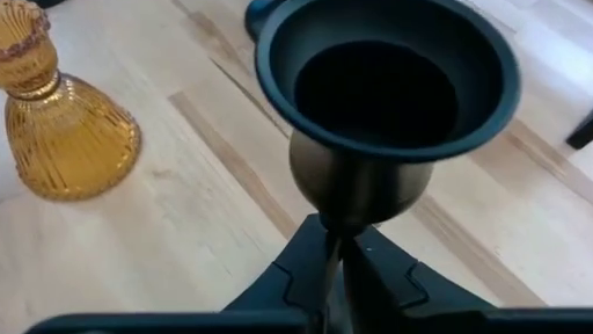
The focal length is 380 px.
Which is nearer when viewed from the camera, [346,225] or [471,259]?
[346,225]

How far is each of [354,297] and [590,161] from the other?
0.845ft

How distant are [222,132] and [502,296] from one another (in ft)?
0.62

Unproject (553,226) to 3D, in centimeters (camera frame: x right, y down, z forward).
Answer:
(15.9, 3.7, 22.8)

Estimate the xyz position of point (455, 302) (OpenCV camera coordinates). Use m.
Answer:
(0.026, 0.022, 0.060)

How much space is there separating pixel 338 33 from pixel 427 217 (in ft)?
0.55

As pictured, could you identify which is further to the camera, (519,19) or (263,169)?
(519,19)

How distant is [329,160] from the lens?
0.237ft

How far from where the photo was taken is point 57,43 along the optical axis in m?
0.27

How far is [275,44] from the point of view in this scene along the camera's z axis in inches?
2.91

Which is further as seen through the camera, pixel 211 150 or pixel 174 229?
pixel 211 150

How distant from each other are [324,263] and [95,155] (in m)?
0.18

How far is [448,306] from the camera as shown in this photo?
0.06 meters

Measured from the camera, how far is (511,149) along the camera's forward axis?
25.7cm

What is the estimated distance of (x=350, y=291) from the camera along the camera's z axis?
91 mm

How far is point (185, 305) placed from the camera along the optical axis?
189 mm

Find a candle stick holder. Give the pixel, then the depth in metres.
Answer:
(382,93), 0.089 metres

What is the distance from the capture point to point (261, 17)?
28.6 centimetres
